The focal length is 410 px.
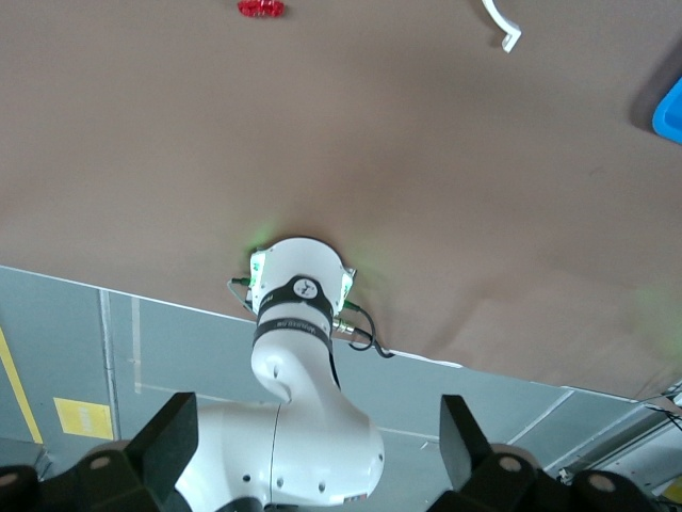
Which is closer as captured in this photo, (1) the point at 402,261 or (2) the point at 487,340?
(1) the point at 402,261

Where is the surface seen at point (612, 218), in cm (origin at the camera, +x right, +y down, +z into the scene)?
(44.7, -7.1, 68.4)

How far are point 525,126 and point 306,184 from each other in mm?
333

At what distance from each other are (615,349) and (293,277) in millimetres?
745

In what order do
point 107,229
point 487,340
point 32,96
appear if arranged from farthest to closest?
1. point 487,340
2. point 107,229
3. point 32,96

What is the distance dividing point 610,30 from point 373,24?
11.50 inches

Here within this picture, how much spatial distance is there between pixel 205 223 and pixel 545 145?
553 millimetres

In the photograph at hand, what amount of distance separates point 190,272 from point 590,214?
71.3 cm

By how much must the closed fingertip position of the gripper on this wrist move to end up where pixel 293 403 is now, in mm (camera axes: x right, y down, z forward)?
(-52, 113, 342)

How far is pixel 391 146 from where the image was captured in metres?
0.61

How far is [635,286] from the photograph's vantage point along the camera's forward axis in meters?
0.79

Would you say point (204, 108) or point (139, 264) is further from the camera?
point (139, 264)

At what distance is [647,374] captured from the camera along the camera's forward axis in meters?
0.97

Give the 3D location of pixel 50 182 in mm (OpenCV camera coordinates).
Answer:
(-470, -124, 655)

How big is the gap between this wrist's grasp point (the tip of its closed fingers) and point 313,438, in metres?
0.33

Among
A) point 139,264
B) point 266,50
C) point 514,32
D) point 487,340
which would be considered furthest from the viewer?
point 487,340

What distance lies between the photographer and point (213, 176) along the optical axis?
0.65 metres

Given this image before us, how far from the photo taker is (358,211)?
2.244 feet

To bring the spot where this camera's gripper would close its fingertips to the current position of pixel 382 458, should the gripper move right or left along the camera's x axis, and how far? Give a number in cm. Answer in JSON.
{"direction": "right", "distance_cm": 5.4}

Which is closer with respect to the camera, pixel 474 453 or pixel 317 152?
pixel 474 453

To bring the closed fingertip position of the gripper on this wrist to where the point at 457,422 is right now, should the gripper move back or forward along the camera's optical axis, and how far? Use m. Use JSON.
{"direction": "back", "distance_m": 0.034}

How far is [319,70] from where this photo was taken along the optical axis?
542 millimetres

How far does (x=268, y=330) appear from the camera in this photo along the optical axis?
1.943ft

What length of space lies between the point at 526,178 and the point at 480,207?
8.2 centimetres

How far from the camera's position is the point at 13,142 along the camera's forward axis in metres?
0.61

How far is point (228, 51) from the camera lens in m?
0.53

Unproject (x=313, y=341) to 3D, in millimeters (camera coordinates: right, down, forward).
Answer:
(-43, 115, 588)
